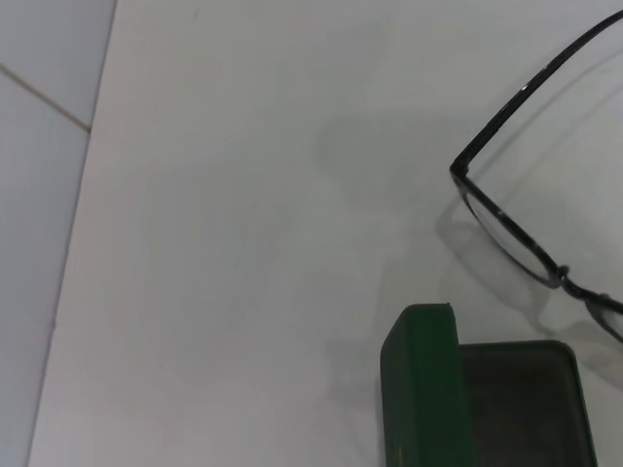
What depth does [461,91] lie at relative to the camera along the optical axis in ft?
1.098

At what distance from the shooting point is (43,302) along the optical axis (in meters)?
0.387

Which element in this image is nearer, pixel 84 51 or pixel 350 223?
pixel 350 223

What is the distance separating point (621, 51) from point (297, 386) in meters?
0.250

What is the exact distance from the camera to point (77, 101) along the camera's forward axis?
1.388 feet

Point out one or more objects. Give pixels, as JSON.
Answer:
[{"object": "glasses", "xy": [506, 219]}]

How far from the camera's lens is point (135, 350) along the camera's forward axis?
1.202 feet

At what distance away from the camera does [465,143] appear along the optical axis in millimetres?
327

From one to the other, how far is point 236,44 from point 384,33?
0.107 m

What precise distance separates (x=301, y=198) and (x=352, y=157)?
0.039 meters

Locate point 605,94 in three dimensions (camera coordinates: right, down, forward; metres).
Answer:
(0.158, -0.075, 0.316)

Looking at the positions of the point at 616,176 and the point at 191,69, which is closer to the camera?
the point at 616,176

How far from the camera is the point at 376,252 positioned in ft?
1.065

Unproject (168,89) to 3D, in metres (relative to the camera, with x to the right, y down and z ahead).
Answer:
(-0.097, -0.105, 0.424)

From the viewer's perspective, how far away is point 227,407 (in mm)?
330

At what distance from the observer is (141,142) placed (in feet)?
1.370

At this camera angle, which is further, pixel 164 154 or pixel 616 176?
pixel 164 154

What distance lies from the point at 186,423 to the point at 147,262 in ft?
0.350
